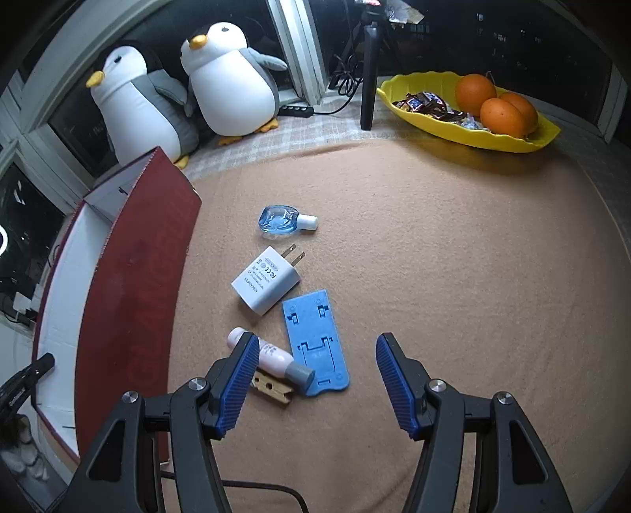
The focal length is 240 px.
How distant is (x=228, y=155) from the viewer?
329mm

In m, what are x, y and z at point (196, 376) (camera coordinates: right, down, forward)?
(-0.108, 0.092, 0.186)

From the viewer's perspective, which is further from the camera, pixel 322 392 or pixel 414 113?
pixel 414 113

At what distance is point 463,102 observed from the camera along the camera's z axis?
252 mm

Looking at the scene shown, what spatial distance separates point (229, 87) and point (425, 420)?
0.399 m

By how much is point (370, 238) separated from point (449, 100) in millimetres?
319

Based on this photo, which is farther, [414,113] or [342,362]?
[414,113]

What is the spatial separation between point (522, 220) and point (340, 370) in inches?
9.44

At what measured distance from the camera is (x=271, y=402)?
6.58 inches

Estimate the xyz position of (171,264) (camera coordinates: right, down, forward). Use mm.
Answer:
(-152, -10, 222)

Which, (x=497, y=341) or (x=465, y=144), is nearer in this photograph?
(x=497, y=341)

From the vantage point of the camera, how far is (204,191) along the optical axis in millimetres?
297

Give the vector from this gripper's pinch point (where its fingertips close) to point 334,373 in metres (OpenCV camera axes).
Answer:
(0.012, 0.035, 0.036)

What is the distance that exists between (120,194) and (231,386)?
0.326 meters

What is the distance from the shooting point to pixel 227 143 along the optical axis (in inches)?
13.63

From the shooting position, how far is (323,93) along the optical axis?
348 millimetres

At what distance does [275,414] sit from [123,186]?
0.323 m

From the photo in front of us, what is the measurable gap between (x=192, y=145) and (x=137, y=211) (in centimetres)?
24.8

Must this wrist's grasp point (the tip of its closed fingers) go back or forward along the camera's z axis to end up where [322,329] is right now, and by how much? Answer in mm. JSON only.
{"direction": "forward", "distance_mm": 50}

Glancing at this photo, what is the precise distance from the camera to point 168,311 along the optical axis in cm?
20.8

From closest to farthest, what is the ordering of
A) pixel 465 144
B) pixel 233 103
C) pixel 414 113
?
pixel 414 113
pixel 465 144
pixel 233 103

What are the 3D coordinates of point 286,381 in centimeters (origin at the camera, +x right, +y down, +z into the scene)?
(-2.3, 8.0, 16.8)

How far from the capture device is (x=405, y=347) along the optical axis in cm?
16.7

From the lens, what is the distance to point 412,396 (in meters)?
0.071

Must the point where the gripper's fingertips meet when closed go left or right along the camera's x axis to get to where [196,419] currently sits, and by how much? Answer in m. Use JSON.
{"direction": "left", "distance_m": 0.038}

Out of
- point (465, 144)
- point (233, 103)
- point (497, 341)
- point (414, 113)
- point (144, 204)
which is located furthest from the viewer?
point (233, 103)

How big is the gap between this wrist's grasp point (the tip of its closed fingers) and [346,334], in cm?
5.6
